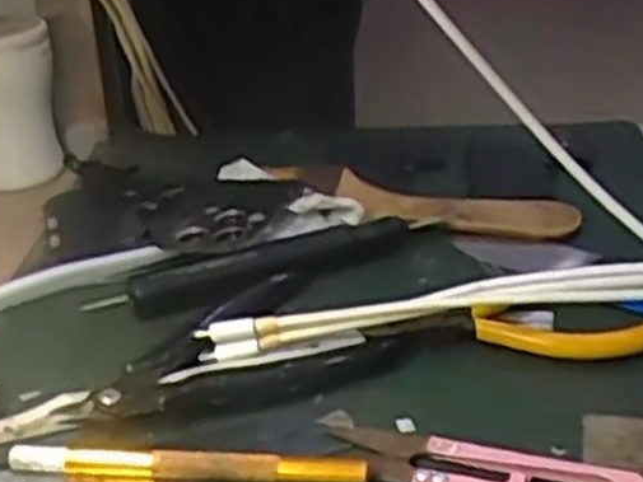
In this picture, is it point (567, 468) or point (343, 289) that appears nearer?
point (567, 468)

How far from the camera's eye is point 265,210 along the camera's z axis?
45.0 cm

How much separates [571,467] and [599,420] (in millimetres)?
33

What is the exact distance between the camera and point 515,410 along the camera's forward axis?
340 mm

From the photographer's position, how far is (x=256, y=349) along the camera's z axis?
35.7cm

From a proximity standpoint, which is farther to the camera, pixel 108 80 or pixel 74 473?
pixel 108 80

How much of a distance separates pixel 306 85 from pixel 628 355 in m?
0.254

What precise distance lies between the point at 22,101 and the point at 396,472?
312 mm

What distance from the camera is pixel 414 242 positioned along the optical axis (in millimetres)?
445

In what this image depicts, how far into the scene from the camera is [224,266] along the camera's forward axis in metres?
0.405

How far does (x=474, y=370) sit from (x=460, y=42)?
11.6 cm

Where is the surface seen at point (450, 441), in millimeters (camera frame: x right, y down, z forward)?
(40, 63, 316)

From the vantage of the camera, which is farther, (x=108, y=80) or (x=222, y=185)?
(x=108, y=80)

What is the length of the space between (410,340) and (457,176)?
190 millimetres

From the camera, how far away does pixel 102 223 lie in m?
0.480

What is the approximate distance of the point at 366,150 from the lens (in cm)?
54.1

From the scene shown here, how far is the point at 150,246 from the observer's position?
1.431 ft

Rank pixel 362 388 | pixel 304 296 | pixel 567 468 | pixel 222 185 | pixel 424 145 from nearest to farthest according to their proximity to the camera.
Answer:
1. pixel 567 468
2. pixel 362 388
3. pixel 304 296
4. pixel 222 185
5. pixel 424 145

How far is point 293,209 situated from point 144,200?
7.6 centimetres

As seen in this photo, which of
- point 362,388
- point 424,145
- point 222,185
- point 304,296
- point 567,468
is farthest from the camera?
point 424,145

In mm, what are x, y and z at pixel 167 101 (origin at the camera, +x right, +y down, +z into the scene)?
(-88, -80, 567)

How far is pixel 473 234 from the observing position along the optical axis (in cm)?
44.6

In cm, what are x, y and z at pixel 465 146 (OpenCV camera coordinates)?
(8.1, -5.3, 56.6)
